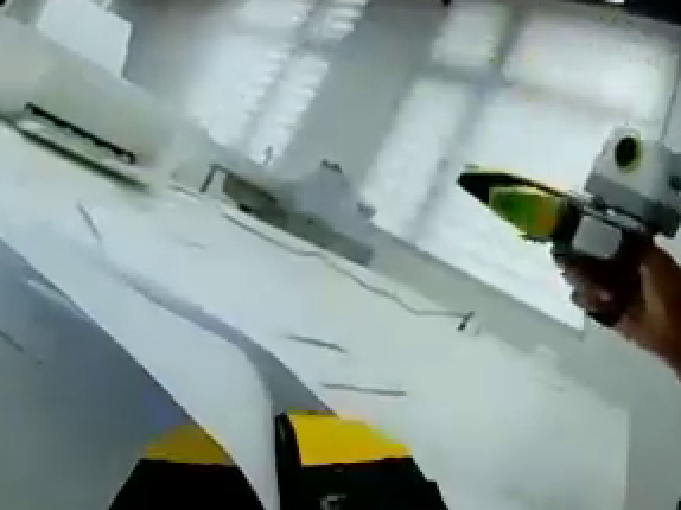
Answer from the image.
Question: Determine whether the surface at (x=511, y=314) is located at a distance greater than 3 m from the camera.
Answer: No

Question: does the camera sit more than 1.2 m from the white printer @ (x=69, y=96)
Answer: No

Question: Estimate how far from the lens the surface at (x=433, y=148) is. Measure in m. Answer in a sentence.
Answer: That's 2.97 m.

